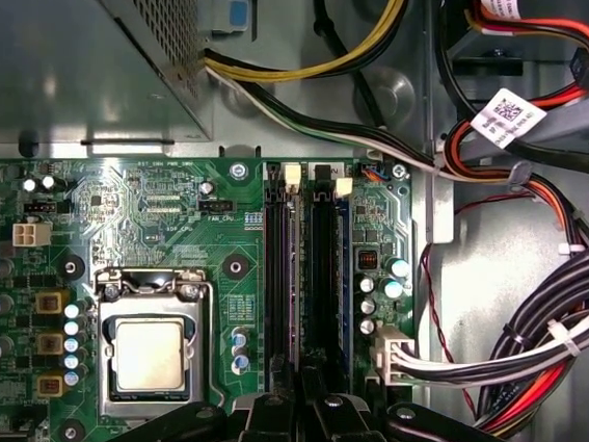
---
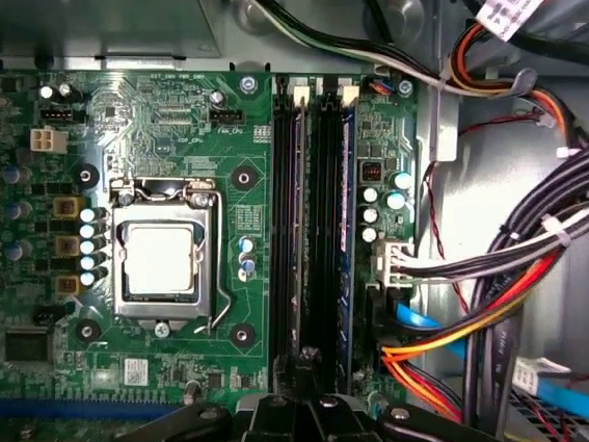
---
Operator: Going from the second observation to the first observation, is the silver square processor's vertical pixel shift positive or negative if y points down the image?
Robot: Positive
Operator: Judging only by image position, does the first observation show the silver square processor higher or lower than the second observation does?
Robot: Lower
